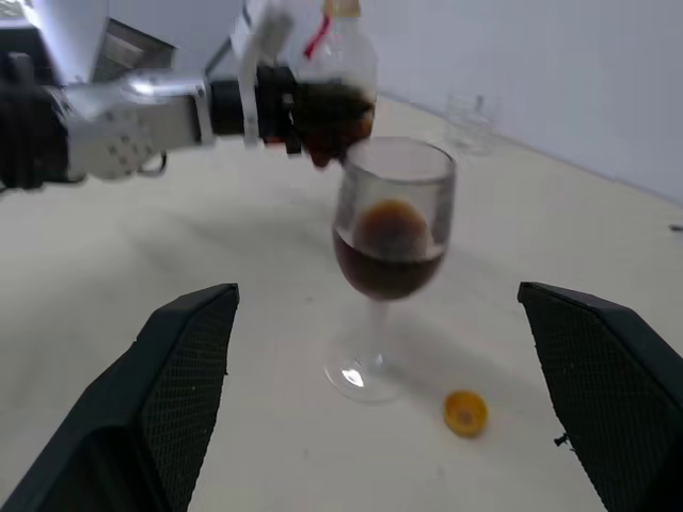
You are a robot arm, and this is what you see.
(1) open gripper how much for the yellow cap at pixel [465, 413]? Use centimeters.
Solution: About 2.9cm across.
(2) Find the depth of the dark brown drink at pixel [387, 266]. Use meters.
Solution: 0.221m or so.
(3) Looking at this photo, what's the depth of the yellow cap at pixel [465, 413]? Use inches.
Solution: Somewhere near 11.6in.
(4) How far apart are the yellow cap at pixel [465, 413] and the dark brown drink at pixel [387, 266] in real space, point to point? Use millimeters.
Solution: Just about 143mm.
